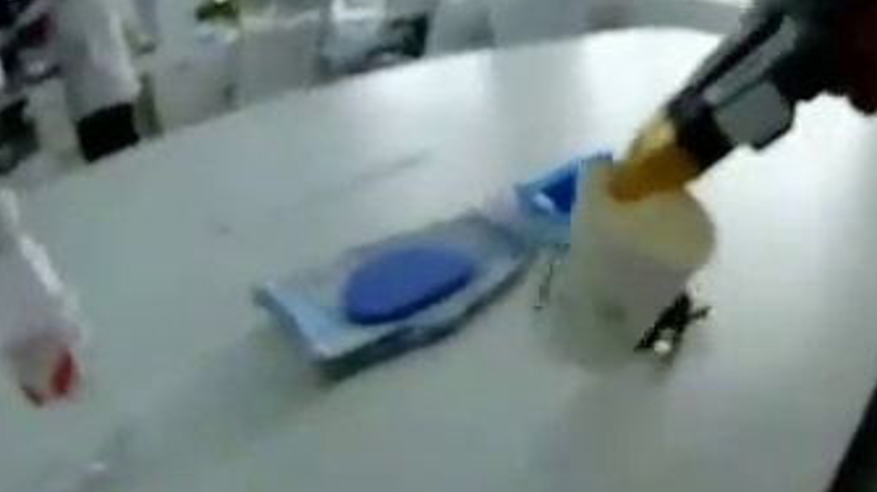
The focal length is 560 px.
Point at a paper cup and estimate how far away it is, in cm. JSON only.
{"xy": [634, 255], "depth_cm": 22.5}
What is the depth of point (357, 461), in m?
0.283
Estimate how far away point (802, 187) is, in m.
0.585
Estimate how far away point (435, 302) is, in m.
0.400
